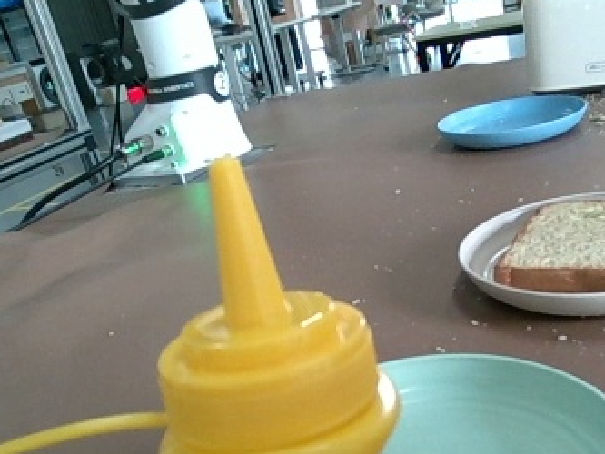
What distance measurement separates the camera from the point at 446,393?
0.38 meters

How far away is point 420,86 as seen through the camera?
1502 millimetres

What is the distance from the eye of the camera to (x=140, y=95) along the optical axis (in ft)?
3.76

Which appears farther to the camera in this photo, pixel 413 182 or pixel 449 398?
pixel 413 182

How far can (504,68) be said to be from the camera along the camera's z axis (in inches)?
59.22

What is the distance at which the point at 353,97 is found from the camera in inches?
61.25

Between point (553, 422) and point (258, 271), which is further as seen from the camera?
point (553, 422)

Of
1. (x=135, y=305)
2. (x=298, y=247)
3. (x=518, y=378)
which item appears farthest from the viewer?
(x=298, y=247)

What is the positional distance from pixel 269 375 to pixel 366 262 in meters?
0.51

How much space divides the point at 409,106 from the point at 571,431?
1052 mm

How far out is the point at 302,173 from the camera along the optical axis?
1.00 m

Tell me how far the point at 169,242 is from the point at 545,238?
0.45 m

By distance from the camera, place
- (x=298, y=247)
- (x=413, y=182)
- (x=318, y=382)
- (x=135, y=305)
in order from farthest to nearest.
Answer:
(x=413, y=182) → (x=298, y=247) → (x=135, y=305) → (x=318, y=382)

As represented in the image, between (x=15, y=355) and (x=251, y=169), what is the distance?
53.9 centimetres

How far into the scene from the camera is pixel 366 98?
1.49 meters

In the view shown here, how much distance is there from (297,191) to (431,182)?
0.18 metres

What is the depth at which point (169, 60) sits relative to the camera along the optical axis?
43.39 inches

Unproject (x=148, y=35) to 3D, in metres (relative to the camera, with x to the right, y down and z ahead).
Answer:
(-0.224, -0.279, 1.097)

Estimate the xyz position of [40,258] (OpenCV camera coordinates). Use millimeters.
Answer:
(-308, 40, 863)

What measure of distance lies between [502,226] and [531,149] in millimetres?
319

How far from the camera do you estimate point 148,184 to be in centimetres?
114.3

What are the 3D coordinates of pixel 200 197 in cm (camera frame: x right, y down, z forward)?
(-13.6, -3.8, 98.4)

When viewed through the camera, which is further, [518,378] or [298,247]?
[298,247]
